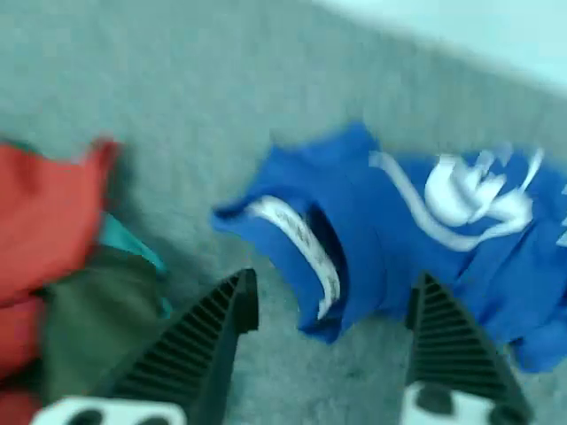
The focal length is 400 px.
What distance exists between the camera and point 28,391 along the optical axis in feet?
0.52

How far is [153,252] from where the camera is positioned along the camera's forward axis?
24.5cm

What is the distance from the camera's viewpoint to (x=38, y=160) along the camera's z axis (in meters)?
0.25

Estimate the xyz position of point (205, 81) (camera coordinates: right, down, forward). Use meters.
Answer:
(-0.054, -0.093, 0.282)

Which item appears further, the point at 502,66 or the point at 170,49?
the point at 502,66

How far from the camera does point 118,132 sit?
0.865 ft

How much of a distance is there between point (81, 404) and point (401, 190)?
0.20 meters

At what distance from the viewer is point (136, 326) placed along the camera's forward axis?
17.3 centimetres

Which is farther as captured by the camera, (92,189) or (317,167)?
(317,167)

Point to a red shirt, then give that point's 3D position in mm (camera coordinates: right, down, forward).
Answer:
(44,221), at (-125, 4, 211)

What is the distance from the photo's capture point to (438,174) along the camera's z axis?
248 millimetres

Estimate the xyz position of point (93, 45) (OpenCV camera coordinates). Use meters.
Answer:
(-0.131, -0.117, 0.279)

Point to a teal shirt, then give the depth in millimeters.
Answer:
[124, 238], 223 millimeters

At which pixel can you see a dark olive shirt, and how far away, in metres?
(93, 322), 0.170 metres

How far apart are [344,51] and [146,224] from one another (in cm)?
19.3

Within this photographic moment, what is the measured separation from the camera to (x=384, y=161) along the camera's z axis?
244 mm

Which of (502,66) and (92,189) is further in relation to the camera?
(502,66)

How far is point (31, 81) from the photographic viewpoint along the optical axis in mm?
266

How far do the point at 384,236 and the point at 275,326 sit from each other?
0.279 ft

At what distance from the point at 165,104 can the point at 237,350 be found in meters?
0.17
